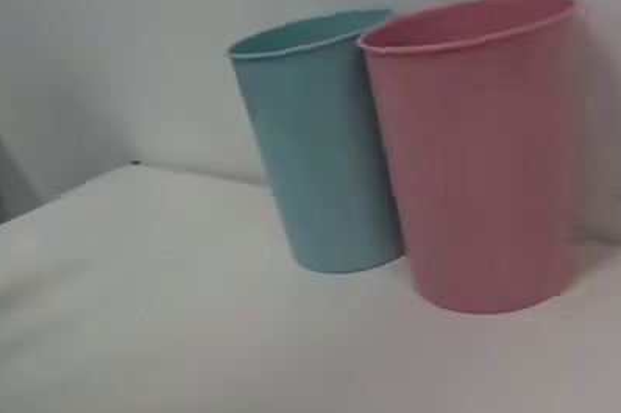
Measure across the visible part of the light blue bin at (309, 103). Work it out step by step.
True span ≈ 26.1 cm
Edges: (308, 19), (321, 270)
Span in pixels = sqrt((321 - 308)^2 + (270 - 19)^2) = 251 px
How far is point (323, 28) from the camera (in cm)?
63.4
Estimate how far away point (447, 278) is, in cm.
51.8
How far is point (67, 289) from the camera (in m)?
0.734
